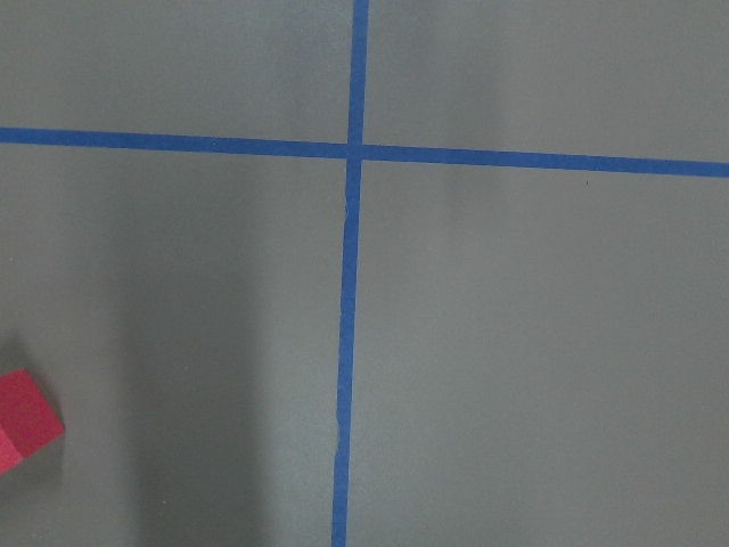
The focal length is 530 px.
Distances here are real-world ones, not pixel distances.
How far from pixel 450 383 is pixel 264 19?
0.28m

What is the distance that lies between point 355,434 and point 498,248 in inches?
6.44

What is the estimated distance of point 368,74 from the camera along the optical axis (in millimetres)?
353

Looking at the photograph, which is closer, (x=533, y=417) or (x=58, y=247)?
(x=58, y=247)

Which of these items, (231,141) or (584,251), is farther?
(584,251)

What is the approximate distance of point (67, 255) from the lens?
13.61 inches

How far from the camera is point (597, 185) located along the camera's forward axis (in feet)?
1.21

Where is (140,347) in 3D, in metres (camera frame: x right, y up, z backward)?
(-0.150, -0.051, -0.353)

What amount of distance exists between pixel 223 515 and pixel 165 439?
67 millimetres

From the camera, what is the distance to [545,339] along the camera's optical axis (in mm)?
373

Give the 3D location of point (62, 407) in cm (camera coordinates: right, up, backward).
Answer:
(-20.3, -9.1, -35.1)

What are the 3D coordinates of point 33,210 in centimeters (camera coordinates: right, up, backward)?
(-21.6, 4.0, -34.2)

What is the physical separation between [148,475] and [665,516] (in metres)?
0.37

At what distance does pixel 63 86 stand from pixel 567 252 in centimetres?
35.6

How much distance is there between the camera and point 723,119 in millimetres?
372

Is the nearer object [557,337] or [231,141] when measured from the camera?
[231,141]

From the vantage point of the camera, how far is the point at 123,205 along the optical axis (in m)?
0.35

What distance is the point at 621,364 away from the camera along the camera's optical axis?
0.38 meters

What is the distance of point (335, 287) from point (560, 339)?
16.4 centimetres

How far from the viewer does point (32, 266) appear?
344mm

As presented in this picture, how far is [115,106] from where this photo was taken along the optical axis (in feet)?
1.12
